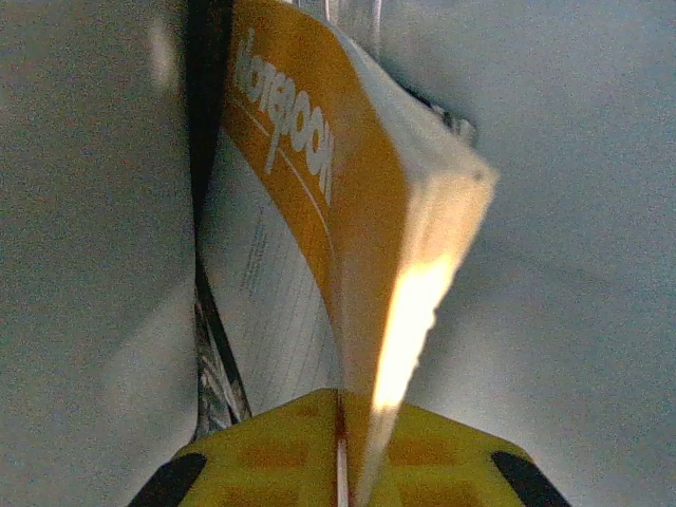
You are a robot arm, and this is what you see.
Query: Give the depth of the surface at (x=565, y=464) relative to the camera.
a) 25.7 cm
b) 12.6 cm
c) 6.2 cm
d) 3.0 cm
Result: b
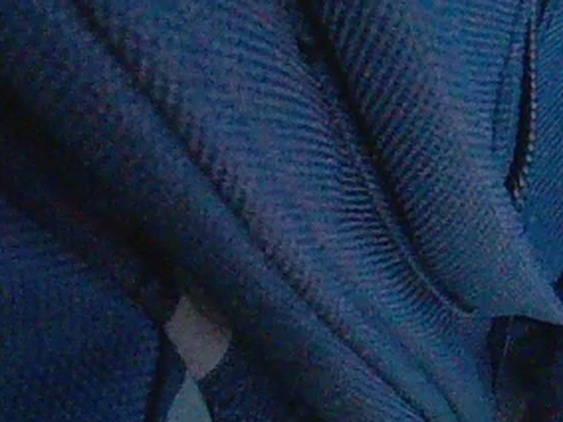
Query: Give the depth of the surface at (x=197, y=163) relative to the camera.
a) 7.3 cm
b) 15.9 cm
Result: a
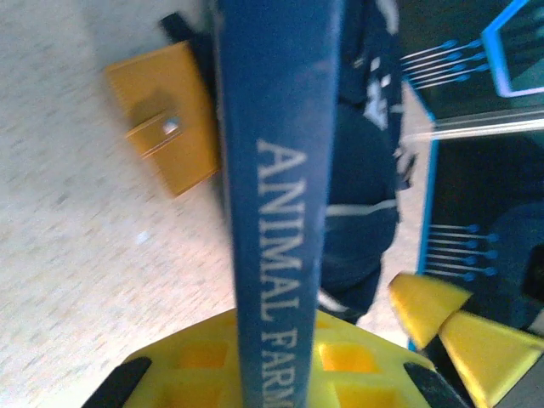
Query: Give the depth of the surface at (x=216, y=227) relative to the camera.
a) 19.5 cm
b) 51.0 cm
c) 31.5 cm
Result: c
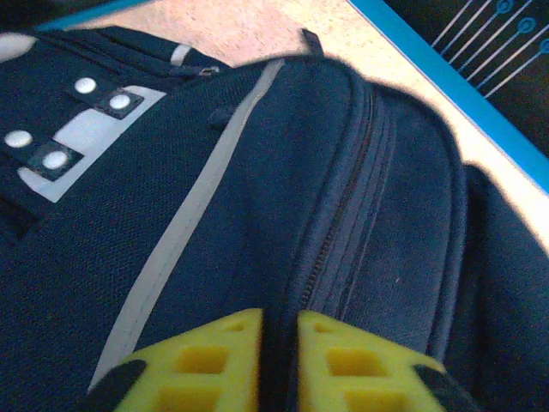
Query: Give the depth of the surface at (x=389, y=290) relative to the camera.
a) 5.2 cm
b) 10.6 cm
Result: b
